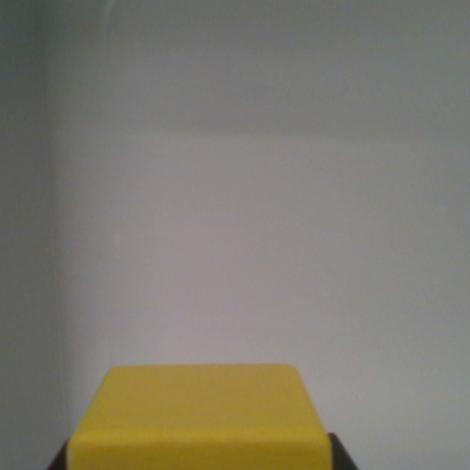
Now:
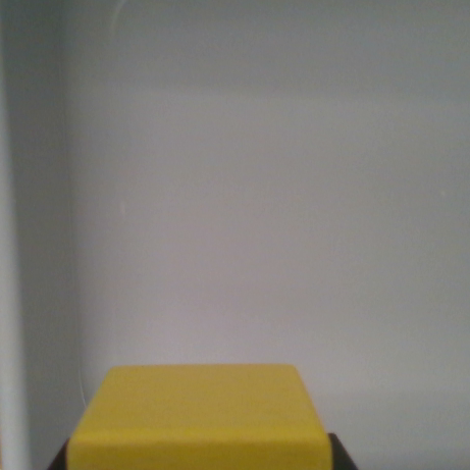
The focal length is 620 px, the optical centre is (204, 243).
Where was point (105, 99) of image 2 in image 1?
[96, 112]
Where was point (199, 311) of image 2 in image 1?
[208, 360]
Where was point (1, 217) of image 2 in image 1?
out of view
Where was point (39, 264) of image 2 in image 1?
[15, 315]
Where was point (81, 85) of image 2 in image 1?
[67, 95]
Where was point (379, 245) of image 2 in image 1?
[421, 281]
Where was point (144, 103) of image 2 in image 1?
[142, 116]
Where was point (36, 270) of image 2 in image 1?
[11, 324]
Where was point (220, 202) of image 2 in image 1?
[233, 232]
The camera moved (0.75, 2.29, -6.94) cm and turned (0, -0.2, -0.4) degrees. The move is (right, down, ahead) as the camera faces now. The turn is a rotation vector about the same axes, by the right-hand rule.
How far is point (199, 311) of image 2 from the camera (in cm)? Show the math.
In image 1: (208, 360)
Lens distortion: small
Without the rotation = (208, 360) rotated by (0, 0.2, 0.4) degrees = (209, 360)
Shift in y = 360 - 311 = 49 px
Pixels from centre = 360 - 243 = 117 px
Depth = (focal length × move down - pixels from centre × move ahead) / shift = (620 × 2.29 - 117 × (-6.94)) / 49 = (1419.8 - (-811.98)) / 49 = 2231.78 / 49 = 45.5 cm
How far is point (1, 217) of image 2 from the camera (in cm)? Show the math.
In image 1: out of view, so can't triangulate
Estimated depth ≈ 34.6 cm
